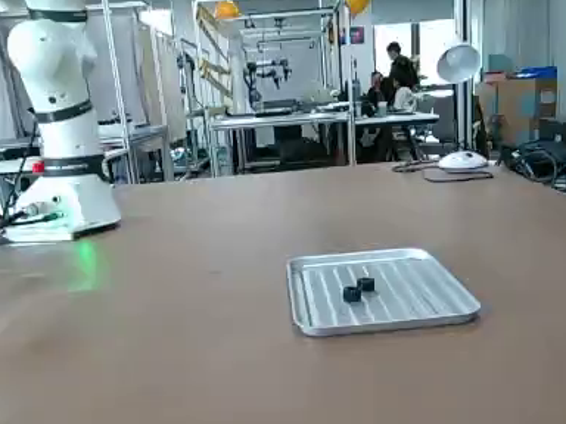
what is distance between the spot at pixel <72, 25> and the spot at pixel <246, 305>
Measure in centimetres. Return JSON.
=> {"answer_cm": 72.4}
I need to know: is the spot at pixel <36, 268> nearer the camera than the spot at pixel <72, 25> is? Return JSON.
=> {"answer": true}
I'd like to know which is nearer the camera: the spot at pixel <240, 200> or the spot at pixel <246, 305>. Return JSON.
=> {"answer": "spot at pixel <246, 305>"}
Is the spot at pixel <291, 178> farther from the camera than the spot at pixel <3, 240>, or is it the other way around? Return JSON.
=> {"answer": "spot at pixel <291, 178>"}
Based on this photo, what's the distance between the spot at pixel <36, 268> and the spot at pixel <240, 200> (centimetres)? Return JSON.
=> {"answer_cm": 56.1}
